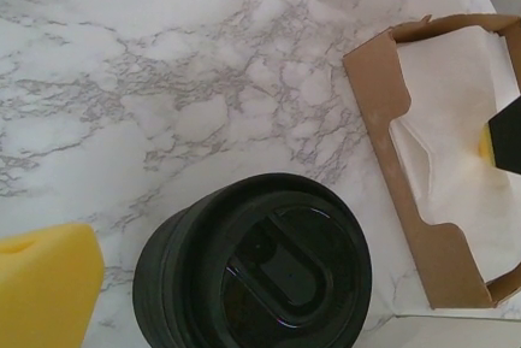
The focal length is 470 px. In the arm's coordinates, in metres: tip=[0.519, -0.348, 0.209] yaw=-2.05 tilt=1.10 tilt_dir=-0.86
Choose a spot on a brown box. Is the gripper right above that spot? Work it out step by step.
Brown box: pixel (450, 277)
Going straight down, the gripper lands at: (164, 289)
Offset right in the image ≈ 0.210 m
Offset up in the image ≈ 0.023 m
Image right, in the arm's axes = (cos(yaw), sin(yaw)) = (cos(-2.05), sin(-2.05)) = (-0.461, -0.887)
Image up, in the arm's axes = (-sin(yaw), cos(yaw)) = (0.887, -0.461)
Move = offset right × image right + offset up × image up = 0.210 × (-0.461, -0.887) + 0.023 × (0.887, -0.461) = (-0.076, -0.197) m
New position = tip + move = (0.519, -0.348) + (-0.076, -0.197) = (0.443, -0.545) m
Length of the move = √((-0.076)² + (-0.197)²) = 0.211 m
Lined up (within 0.02 m)? 0.211 ≥ 0.02, so no
